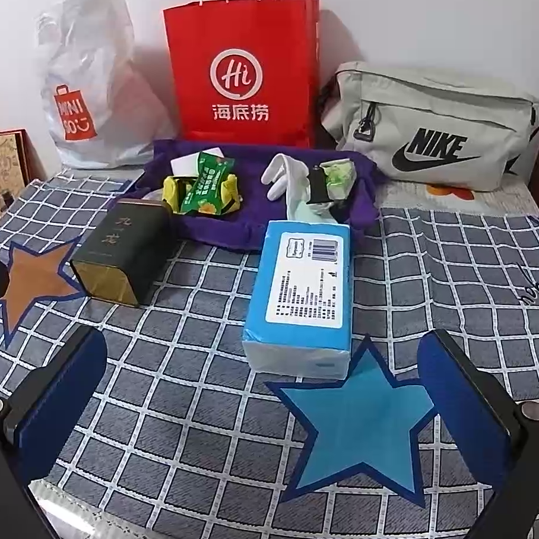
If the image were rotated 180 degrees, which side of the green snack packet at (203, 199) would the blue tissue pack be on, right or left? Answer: Left.
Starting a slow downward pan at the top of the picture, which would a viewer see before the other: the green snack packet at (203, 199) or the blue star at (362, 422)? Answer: The green snack packet.
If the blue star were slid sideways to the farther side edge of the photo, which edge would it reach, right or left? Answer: Left.
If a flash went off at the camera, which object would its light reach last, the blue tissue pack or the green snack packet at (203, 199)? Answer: The green snack packet.
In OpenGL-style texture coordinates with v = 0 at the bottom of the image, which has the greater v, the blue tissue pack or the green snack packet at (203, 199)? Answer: The green snack packet.
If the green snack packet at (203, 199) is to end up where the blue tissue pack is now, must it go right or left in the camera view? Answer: Right.
